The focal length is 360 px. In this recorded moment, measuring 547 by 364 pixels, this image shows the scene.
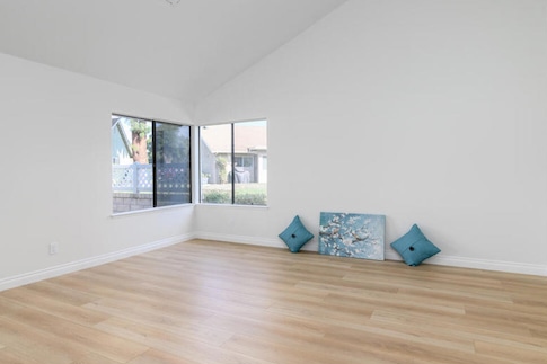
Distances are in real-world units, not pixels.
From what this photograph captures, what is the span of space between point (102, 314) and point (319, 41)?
14.1 ft

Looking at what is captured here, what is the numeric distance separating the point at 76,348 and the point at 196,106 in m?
4.40

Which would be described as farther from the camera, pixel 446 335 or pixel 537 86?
pixel 537 86

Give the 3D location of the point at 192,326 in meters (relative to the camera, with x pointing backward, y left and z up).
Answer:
(-2.70, 0.62, -1.09)

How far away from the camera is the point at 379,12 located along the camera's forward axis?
15.2 ft

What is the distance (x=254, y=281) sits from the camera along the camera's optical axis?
12.5 ft

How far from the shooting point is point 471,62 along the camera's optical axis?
13.8ft

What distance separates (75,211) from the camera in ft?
13.5

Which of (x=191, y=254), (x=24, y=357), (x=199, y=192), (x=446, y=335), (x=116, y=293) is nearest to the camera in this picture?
(x=24, y=357)

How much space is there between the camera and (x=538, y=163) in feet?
13.2

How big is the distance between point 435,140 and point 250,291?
2.86m

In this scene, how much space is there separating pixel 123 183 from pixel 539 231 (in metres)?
5.08

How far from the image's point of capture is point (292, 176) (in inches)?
208

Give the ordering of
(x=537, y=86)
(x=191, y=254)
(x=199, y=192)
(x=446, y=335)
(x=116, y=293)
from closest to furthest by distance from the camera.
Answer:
(x=446, y=335)
(x=116, y=293)
(x=537, y=86)
(x=191, y=254)
(x=199, y=192)

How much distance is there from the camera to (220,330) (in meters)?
2.63

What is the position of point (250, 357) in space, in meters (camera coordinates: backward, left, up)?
(-2.26, 0.15, -1.10)

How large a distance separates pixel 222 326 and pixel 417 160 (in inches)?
124

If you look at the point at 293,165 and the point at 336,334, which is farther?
the point at 293,165

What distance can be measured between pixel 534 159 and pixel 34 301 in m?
5.24

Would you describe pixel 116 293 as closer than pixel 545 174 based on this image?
Yes

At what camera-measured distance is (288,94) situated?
526 cm

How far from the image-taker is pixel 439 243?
14.7ft

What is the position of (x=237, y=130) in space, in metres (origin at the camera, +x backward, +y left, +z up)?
(-5.80, 0.61, 0.86)
